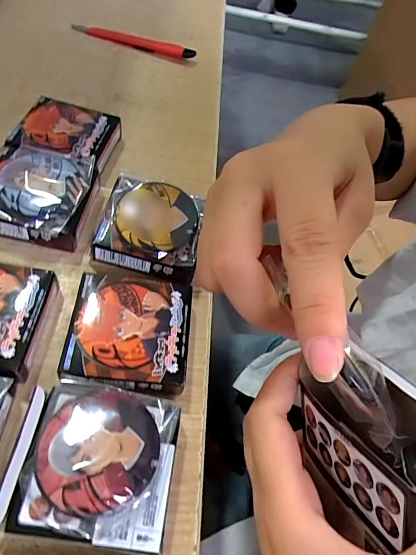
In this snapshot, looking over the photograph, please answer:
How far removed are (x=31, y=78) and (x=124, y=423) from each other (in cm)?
35.1

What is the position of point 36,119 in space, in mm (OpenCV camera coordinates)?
(-140, -128, 311)

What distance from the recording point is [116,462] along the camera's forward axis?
17.6cm

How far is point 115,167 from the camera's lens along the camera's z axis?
1.096ft

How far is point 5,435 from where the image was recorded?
206 mm

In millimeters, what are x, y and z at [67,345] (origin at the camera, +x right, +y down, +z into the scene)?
(-80, 38, 216)

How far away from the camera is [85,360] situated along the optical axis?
212 mm

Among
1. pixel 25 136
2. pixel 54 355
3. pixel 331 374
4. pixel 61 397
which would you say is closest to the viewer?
pixel 331 374

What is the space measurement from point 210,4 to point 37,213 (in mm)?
443

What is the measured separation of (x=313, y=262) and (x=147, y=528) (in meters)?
0.147

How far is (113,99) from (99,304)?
24.8 centimetres

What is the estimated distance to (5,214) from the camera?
0.820 feet

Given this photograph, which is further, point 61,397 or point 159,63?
point 159,63

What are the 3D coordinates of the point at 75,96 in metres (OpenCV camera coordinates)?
(-0.131, -0.178, 0.376)

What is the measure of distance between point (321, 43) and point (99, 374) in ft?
7.085

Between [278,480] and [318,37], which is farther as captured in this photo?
[318,37]

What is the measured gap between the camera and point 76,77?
379mm

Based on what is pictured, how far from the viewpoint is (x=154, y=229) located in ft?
0.836

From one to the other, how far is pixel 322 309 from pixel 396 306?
0.704 feet

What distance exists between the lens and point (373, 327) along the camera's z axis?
0.974 feet

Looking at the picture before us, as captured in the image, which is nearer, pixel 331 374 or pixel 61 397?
pixel 331 374

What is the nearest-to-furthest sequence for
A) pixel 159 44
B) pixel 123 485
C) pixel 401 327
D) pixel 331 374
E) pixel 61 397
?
pixel 331 374, pixel 123 485, pixel 61 397, pixel 401 327, pixel 159 44

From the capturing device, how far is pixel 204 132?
0.376 metres
